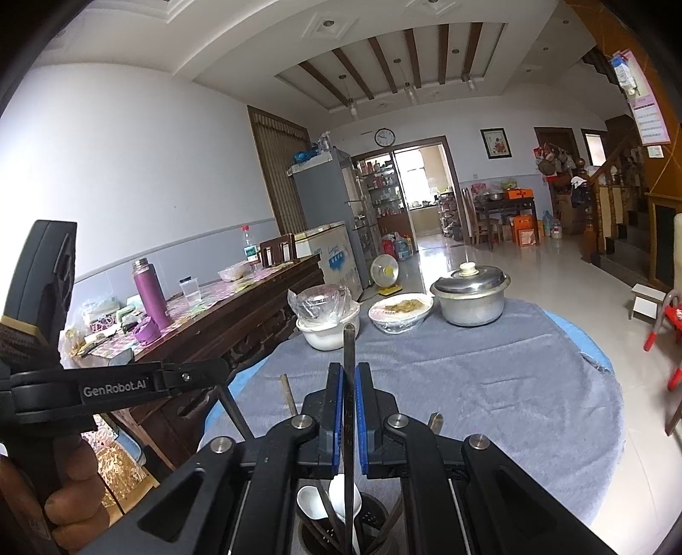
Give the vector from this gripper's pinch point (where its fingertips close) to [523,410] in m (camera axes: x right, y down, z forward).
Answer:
(0.278, 0.134, 0.185)

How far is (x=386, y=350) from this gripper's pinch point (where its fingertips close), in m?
0.511

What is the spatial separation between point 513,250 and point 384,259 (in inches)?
83.86

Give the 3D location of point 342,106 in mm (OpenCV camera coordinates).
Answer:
(-38, -3117, 3369)

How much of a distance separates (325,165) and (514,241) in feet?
10.394

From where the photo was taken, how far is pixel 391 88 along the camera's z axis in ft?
9.526

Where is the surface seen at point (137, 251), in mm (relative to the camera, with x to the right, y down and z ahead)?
(-1255, -301, 1190)

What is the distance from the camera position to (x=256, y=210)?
2.369 m

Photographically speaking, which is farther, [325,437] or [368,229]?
[368,229]

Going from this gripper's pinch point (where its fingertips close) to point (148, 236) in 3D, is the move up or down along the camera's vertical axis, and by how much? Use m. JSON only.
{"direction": "up", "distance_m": 0.443}

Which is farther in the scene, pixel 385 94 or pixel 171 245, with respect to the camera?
pixel 385 94

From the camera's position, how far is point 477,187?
3.871m

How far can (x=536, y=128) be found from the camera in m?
3.010

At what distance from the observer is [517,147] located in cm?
333.1

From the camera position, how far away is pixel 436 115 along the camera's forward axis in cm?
358.7

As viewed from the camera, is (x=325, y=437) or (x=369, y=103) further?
(x=369, y=103)

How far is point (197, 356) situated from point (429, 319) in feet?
2.039

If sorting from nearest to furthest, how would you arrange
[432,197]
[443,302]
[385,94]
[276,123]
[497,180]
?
[443,302] → [276,123] → [385,94] → [497,180] → [432,197]

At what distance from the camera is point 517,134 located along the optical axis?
10.574 ft

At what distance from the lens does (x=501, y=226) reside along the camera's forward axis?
12.152 feet

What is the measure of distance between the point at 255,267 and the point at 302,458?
1.190m

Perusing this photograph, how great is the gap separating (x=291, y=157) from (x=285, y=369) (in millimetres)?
3307

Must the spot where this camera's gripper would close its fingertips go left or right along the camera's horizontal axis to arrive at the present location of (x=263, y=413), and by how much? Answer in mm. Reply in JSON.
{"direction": "left", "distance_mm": 172}

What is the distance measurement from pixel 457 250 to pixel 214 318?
4.115 metres

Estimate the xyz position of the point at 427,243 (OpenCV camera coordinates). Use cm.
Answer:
(159.3, -112.6, 483.8)

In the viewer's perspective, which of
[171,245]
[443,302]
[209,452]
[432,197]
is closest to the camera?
[209,452]

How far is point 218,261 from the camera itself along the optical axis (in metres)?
1.857
